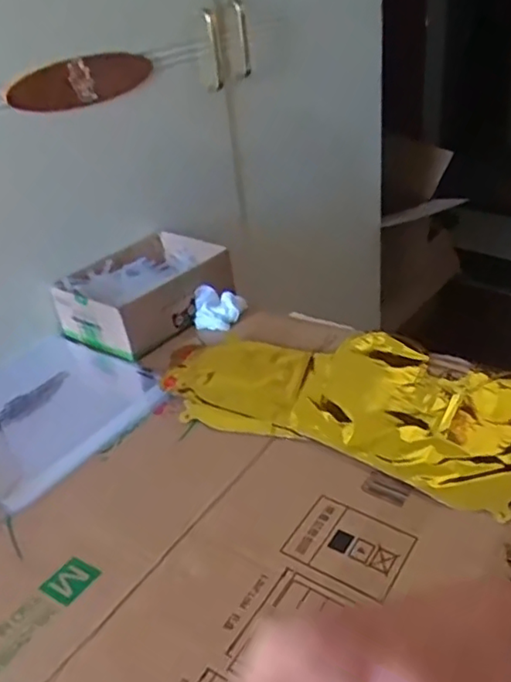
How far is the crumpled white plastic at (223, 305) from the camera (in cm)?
75.8
